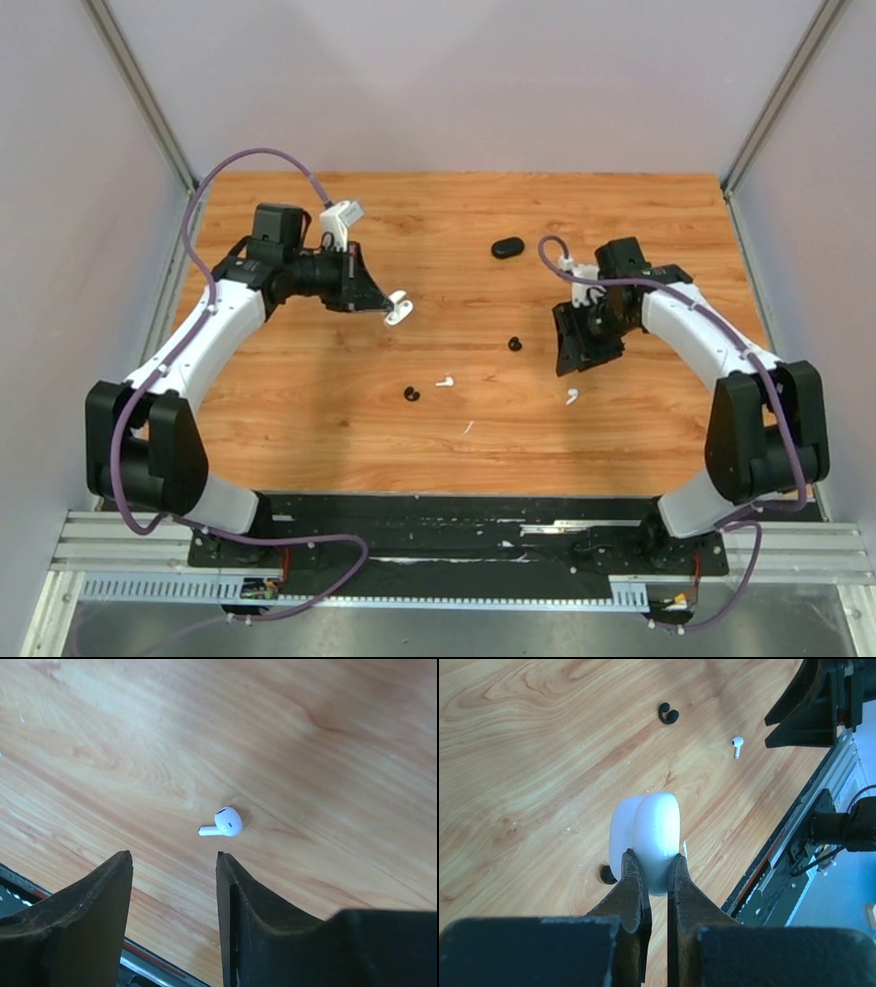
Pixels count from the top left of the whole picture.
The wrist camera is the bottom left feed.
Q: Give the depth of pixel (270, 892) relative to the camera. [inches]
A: ~3.8 inches.
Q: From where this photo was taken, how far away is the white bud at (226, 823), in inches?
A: ~8.0 inches.
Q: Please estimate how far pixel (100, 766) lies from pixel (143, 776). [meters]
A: ~0.032 meters.
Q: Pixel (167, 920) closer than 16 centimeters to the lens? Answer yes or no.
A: No.
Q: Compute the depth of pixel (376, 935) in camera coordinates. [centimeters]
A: ~3.4 centimeters.
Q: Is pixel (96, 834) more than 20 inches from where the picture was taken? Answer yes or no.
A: No.
